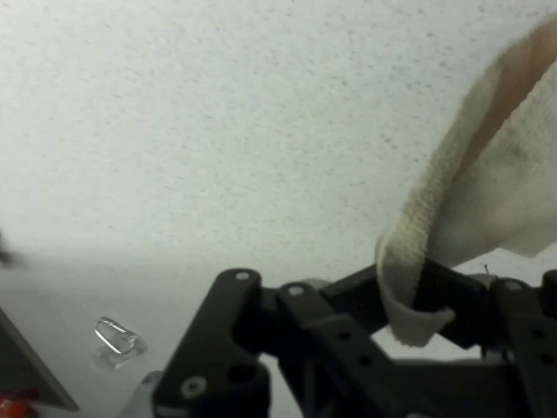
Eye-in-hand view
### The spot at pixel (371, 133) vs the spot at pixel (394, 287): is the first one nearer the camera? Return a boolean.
False

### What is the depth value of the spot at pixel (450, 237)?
Roughly 0.157m

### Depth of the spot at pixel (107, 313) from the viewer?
Roughly 0.506m

